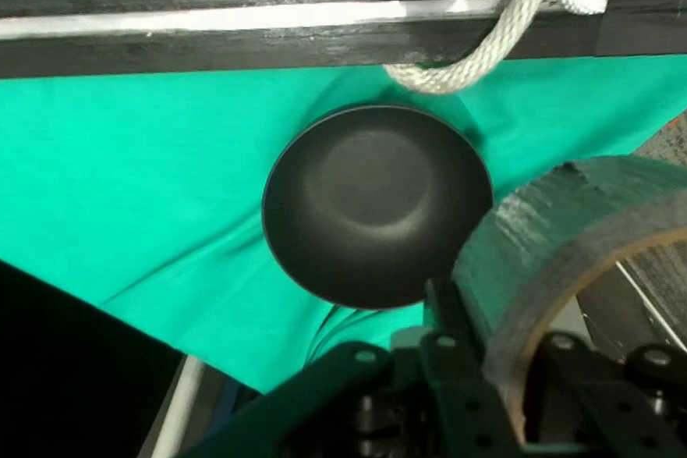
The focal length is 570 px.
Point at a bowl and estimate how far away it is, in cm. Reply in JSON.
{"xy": [377, 201], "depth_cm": 47.0}
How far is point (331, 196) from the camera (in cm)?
46.2
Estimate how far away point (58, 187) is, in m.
0.475
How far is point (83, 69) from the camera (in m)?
0.397
